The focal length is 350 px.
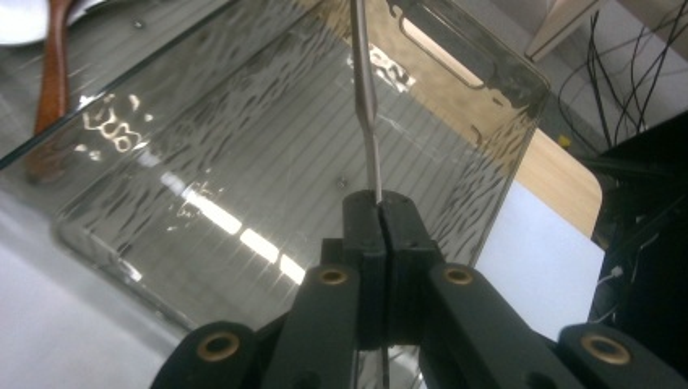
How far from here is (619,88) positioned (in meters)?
1.52

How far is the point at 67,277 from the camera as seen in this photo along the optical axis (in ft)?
0.61

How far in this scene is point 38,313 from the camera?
0.584 feet

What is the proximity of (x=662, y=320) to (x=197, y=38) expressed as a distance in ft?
3.84

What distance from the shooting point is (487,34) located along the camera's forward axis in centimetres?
24.8

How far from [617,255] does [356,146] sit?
1133mm

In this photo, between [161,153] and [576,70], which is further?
[576,70]

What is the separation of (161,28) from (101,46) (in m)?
0.04

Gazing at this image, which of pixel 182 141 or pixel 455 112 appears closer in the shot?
pixel 182 141

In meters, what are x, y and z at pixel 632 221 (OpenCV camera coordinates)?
(0.868, 0.080, 1.052)

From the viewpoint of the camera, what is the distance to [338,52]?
0.29 meters

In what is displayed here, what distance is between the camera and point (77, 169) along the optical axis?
166mm

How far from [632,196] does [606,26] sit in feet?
3.52

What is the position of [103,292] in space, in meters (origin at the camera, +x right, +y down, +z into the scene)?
(-0.130, 0.053, 0.189)

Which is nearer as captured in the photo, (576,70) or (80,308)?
(80,308)

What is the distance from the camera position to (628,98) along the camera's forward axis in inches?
59.67

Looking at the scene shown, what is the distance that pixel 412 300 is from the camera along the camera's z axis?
0.256 ft
